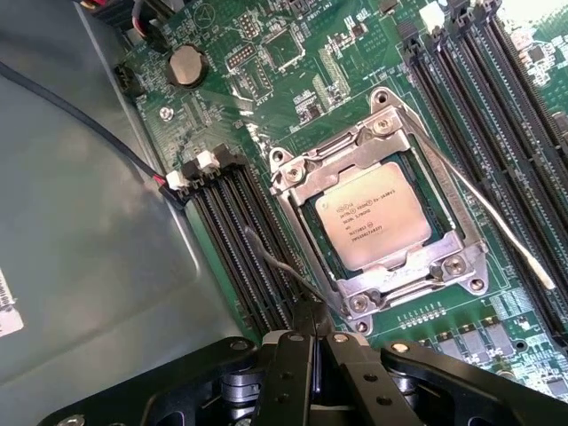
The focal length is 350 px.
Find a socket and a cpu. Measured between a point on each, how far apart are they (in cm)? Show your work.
Socket: at (297, 190), depth ≈ 16.9 cm
Cpu: at (373, 227), depth ≈ 15.9 cm
Gap across the image ≈ 3.8 cm
Depth gap = 16.9 − 15.9 = 1.0 cm
Total distance = √(gap across the image² + depth gap²) = √(3.8² + 1.0²) = 3.9 cm
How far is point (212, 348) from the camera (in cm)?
10.2
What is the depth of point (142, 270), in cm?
15.4
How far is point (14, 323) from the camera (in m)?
0.100
